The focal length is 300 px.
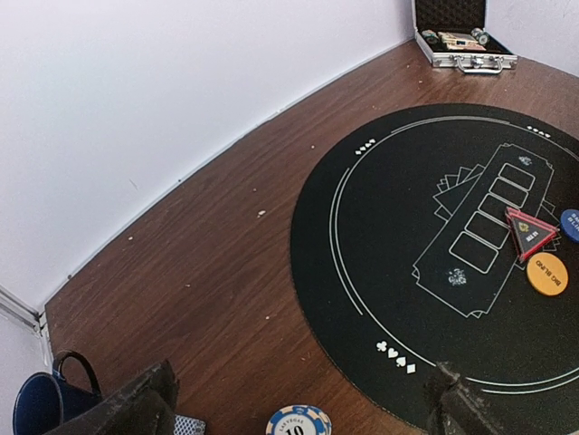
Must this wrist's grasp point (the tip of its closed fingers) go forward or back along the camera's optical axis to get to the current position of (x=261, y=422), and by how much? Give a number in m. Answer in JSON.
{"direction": "forward", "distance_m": 0.129}

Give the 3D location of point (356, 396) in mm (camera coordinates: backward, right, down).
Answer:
(-221, 48, 139)

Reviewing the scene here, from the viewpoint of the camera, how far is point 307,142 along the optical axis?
0.458m

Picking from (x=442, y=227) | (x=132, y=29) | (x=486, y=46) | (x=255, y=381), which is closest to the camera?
(x=255, y=381)

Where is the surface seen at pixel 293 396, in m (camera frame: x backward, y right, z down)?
(-0.232, -0.004, 0.144)

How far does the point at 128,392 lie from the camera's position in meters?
0.069

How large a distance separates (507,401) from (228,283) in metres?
0.296

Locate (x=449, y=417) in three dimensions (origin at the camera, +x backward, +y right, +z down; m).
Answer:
(-0.075, 0.047, 0.060)

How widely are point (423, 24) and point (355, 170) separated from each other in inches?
22.80

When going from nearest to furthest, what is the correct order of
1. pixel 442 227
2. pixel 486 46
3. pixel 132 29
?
pixel 442 227
pixel 132 29
pixel 486 46

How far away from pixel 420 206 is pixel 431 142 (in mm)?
125

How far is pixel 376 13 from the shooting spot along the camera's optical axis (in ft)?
1.950

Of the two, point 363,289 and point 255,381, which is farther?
point 363,289

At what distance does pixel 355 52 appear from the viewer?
0.616 m

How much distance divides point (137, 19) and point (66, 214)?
309 millimetres

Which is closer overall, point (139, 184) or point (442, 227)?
point (442, 227)

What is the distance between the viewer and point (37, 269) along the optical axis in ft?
1.228

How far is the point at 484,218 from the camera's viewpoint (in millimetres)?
293

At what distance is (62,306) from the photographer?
1.182ft

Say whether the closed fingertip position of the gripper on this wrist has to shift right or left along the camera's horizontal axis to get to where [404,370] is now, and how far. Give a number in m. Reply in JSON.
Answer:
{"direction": "right", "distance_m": 0.087}

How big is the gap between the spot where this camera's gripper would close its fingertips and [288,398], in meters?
0.167

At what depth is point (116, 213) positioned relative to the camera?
0.441 metres

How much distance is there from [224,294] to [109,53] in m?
0.363

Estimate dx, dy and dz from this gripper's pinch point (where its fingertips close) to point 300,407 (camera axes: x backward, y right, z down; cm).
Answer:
(-8.8, 0.1, 6.8)

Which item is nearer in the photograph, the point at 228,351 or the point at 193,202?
the point at 228,351

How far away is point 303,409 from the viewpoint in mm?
180

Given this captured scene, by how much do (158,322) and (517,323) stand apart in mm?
368
